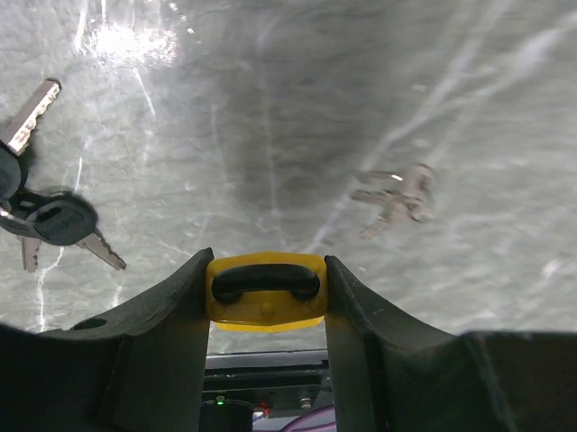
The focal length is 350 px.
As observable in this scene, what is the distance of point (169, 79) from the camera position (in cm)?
13.7

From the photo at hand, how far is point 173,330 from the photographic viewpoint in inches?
3.32

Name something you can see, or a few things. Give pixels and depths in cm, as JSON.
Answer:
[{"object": "yellow padlock", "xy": [266, 292], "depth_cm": 12.7}]

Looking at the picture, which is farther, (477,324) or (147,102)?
(477,324)

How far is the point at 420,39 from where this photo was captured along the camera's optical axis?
0.14m

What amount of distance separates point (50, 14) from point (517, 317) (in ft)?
1.25

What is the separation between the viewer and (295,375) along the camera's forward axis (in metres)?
0.35

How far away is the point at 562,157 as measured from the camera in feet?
0.60

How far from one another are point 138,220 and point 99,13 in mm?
100

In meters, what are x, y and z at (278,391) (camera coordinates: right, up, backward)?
(-0.009, -0.177, -0.358)

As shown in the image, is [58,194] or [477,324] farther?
[477,324]

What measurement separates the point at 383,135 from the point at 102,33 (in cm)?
12.1

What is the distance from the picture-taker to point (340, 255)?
22.5 centimetres

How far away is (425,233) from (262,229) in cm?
10.1

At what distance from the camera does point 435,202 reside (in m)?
0.20

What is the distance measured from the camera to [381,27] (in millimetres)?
131

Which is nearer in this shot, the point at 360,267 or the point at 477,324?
the point at 360,267

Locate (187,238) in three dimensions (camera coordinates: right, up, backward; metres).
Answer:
(-0.056, -0.011, -0.200)
